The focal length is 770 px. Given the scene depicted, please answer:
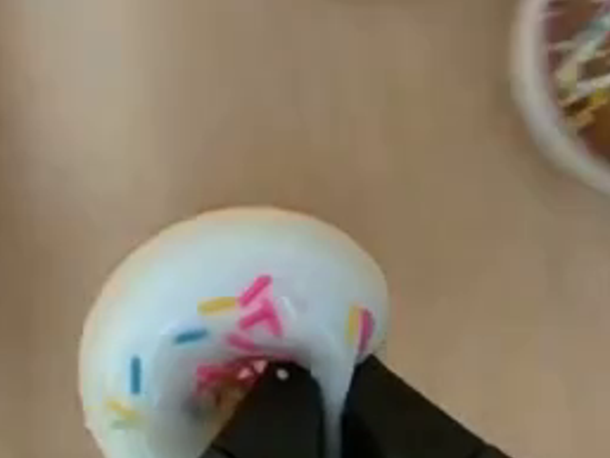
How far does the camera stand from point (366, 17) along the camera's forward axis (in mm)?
149

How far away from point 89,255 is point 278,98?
0.162ft

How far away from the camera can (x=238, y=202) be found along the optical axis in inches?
6.06

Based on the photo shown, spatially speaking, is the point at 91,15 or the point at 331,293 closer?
the point at 331,293

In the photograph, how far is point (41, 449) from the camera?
159 millimetres

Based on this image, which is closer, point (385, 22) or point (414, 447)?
point (414, 447)

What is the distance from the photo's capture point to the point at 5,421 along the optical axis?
0.513ft

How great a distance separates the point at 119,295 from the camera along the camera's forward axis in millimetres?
108

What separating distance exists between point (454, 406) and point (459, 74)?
0.228 feet

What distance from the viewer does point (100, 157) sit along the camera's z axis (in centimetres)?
15.0

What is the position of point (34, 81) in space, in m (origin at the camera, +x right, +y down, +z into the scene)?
(-0.053, -0.029, 0.145)

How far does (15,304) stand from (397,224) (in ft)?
0.261

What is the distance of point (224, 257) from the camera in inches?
4.14

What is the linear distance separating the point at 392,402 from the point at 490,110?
0.272ft

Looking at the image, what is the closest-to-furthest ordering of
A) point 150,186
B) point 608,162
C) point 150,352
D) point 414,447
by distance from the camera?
point 414,447 < point 150,352 < point 608,162 < point 150,186

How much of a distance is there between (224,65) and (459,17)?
4.6cm

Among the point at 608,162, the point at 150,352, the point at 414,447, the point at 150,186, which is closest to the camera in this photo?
the point at 414,447

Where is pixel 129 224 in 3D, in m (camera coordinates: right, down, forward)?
(-0.036, -0.001, 0.153)

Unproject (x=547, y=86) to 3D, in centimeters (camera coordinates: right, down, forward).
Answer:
(3.9, -2.3, 12.9)

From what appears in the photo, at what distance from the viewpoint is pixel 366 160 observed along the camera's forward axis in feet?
0.507

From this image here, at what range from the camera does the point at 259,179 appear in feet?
0.504

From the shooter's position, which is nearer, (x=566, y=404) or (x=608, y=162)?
(x=608, y=162)
